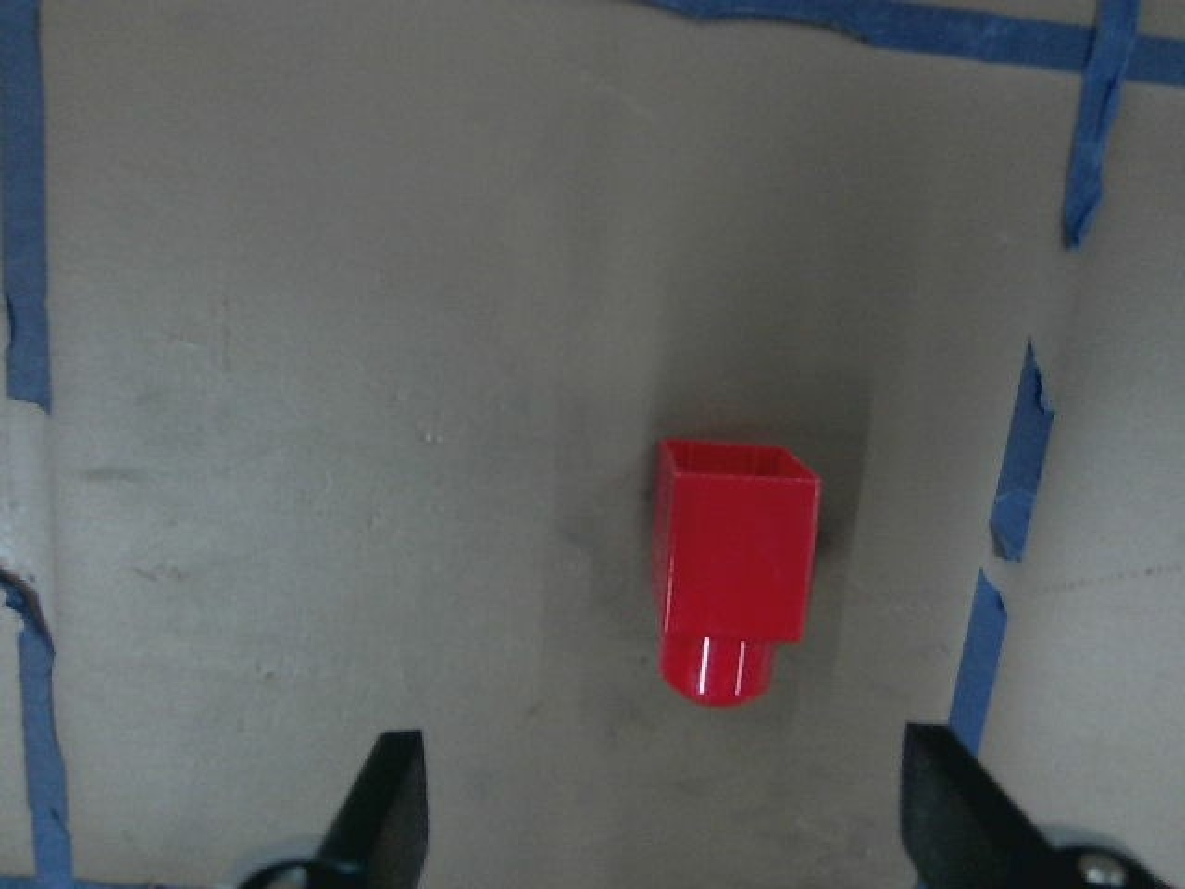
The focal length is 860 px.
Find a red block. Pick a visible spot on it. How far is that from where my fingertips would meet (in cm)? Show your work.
Where the fingertips would meet: at (659, 754), depth ≈ 16.0 cm
Red block: at (737, 504), depth ≈ 17.8 cm
Forward = object depth − fingertip depth = 17.8 − 16.0 = 1.8 cm
Right of the fingertips ≈ 1.8 cm
Down from the fingertips ≈ -4.5 cm
Total distance = √(forward² + right² + down²) = √(1.8² + 1.8² + (-4.5)²) = 5.2 cm
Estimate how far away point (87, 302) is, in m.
0.197
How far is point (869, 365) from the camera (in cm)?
20.5
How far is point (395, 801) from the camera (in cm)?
12.5
